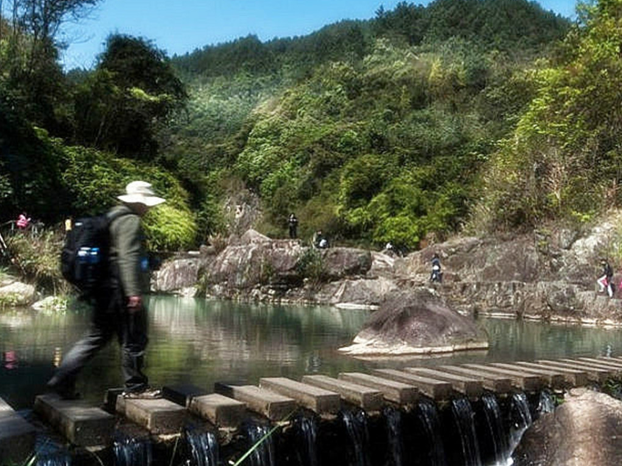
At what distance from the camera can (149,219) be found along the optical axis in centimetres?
3204

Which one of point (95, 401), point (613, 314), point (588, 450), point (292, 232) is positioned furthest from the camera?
point (292, 232)

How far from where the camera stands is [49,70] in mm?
33297

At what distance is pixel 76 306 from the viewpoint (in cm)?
1728

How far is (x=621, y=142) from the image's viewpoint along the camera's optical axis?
2411 cm

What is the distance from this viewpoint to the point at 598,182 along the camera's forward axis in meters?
23.9

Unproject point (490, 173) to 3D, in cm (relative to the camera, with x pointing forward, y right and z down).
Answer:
(2753, 699, -231)

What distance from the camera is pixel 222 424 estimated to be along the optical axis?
510 cm

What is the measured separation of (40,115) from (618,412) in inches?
1171

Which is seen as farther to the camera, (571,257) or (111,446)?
(571,257)

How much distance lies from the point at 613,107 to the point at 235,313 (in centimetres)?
1488

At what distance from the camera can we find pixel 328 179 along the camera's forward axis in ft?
150

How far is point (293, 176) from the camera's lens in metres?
49.7

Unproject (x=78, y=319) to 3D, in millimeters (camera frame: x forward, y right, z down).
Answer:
(14415, -4623, 1737)

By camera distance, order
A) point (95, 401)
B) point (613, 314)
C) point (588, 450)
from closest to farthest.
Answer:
point (588, 450), point (95, 401), point (613, 314)

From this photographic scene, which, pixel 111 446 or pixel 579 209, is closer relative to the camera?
pixel 111 446

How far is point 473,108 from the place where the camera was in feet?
158

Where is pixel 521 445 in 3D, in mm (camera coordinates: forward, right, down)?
(6288, 1889, 1913)

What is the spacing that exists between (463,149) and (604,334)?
26022 mm

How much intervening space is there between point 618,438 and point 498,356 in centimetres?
580

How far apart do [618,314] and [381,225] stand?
66.5ft

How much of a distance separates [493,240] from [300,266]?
729cm
